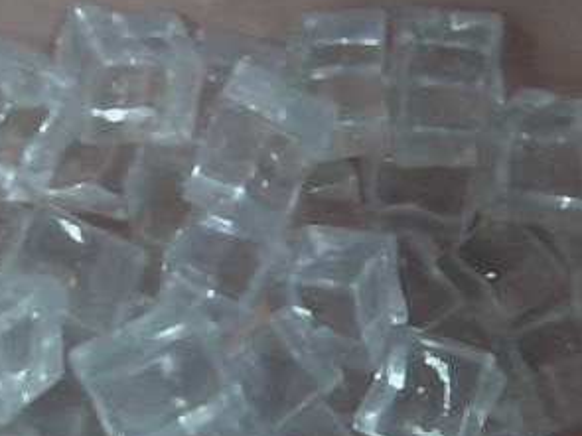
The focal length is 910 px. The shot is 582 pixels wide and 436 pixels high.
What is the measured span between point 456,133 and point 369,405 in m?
0.059

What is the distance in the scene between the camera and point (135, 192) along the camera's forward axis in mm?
186

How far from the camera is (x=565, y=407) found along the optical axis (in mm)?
196

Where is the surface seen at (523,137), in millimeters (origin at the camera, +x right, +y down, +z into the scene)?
(45, -16, 184)

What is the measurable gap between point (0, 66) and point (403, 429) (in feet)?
0.353

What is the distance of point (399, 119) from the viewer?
0.625 ft

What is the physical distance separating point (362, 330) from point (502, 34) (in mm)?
65

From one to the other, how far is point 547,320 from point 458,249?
0.024m

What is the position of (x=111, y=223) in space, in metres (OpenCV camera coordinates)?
(-0.036, 0.001, 0.184)

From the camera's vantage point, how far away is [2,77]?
173 millimetres

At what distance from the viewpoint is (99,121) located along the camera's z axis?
18.1cm

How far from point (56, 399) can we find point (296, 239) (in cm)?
5.9

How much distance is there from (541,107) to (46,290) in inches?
4.01

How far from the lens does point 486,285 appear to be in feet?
0.649

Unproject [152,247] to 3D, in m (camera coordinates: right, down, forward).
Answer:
(-0.028, 0.006, 0.185)

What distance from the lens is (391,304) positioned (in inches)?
7.61

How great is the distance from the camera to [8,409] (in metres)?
0.163

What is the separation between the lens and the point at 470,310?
7.82 inches
